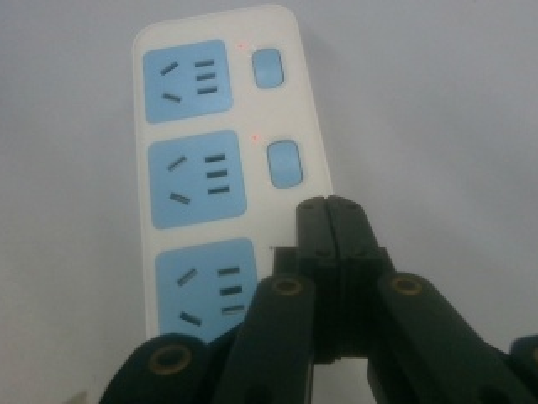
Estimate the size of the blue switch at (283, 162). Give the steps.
Physical span ~ 1.8 cm
Edge pixels: (280, 141), (288, 188)
Span in the image = sqrt((288 - 280)**2 + (188 - 141)**2) = 48 px
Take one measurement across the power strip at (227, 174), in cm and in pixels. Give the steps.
Physical span ~ 6.9 cm
Edge pixels: (140, 179), (326, 169)
Span in the image = sqrt((326 - 140)**2 + (179 - 169)**2) = 186 px
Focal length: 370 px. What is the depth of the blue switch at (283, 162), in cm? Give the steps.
Depth = focal length * physical span / span in the image = 370 * 1.8 / 48 = 13.9 cm
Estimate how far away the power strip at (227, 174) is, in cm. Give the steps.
Depth = focal length * physical span / span in the image = 370 * 6.9 / 186 = 13.7 cm
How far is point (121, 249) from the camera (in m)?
0.158
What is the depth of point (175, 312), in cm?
12.1
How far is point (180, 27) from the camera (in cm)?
15.3
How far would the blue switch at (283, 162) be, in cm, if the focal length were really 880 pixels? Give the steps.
Depth = focal length * physical span / span in the image = 880 * 1.8 / 48 = 33.0 cm
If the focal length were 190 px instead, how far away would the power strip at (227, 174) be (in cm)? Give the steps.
Depth = focal length * physical span / span in the image = 190 * 6.9 / 186 = 7.0 cm
